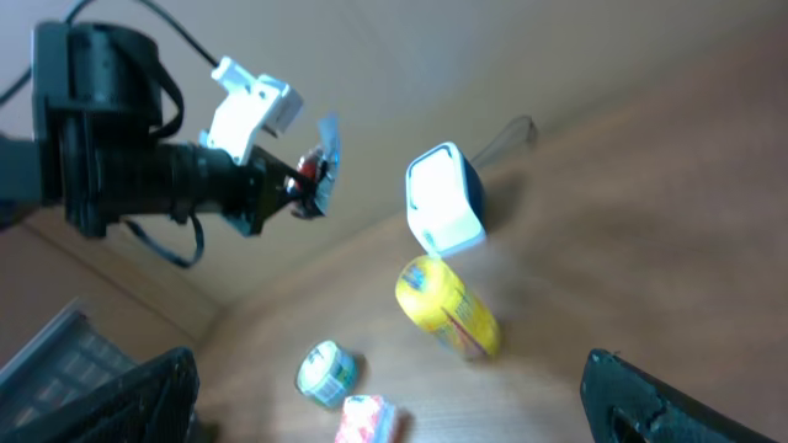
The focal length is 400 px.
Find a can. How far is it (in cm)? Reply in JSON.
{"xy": [441, 307], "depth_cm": 33.5}
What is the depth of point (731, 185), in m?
0.318
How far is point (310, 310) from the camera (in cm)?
69.3
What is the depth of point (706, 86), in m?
0.416
